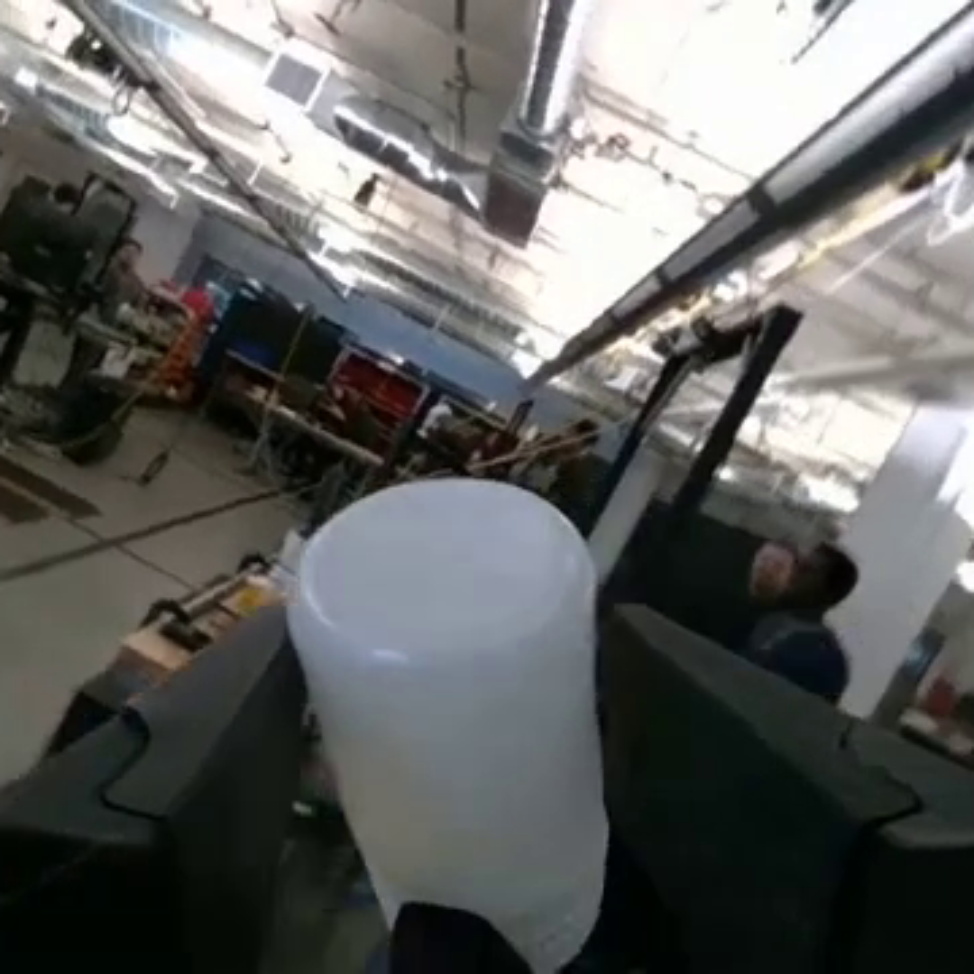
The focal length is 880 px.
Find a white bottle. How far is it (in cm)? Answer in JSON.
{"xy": [445, 639], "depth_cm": 8.6}
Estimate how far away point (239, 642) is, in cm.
9.1
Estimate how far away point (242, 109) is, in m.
5.105
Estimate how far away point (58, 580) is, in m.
3.636
